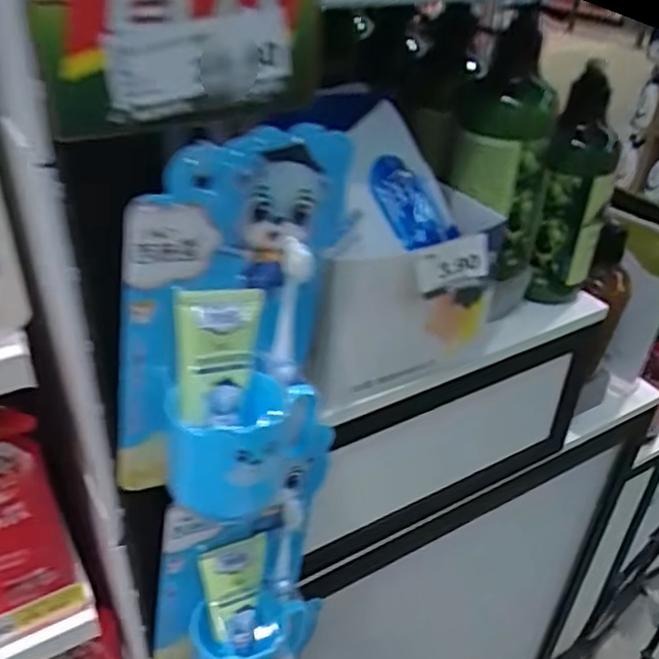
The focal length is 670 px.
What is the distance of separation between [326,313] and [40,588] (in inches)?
14.40

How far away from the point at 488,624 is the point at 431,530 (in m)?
0.426

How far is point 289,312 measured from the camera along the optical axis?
42.0cm

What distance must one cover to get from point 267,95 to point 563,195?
352mm

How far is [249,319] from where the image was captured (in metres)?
0.400

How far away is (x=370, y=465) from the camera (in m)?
0.589

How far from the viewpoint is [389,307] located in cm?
48.7

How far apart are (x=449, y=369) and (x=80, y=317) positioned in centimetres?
30.8

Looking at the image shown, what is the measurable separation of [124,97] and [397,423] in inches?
14.30

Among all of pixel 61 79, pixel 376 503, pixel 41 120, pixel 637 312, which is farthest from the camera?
pixel 637 312

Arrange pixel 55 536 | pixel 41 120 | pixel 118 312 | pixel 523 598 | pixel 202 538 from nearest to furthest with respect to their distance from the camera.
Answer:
pixel 41 120
pixel 118 312
pixel 202 538
pixel 55 536
pixel 523 598

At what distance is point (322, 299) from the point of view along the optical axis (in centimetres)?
44.9

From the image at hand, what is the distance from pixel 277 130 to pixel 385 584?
2.865ft

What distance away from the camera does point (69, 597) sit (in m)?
0.601

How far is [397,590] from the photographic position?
1.056 m

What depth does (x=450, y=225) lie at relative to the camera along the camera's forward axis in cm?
54.5

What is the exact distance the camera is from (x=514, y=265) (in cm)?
58.9

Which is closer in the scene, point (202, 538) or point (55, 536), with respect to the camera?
point (202, 538)

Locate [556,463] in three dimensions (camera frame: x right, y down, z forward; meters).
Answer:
(0.272, 0.161, 0.804)

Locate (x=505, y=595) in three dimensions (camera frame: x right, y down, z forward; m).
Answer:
(0.271, 0.410, 1.031)

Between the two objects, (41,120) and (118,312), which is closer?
(41,120)

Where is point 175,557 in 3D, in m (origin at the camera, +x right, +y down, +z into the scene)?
(-0.114, 0.169, 0.495)
